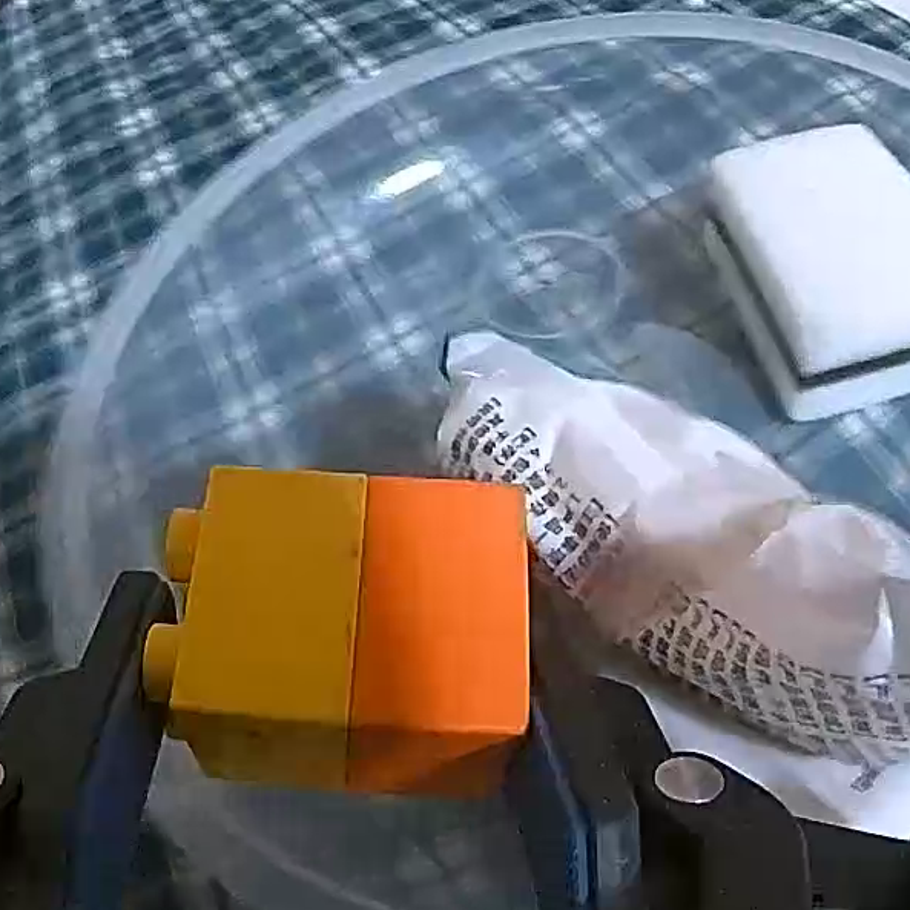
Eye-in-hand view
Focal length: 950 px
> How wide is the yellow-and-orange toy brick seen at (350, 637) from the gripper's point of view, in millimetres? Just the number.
37
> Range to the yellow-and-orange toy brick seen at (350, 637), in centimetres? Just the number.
9.7
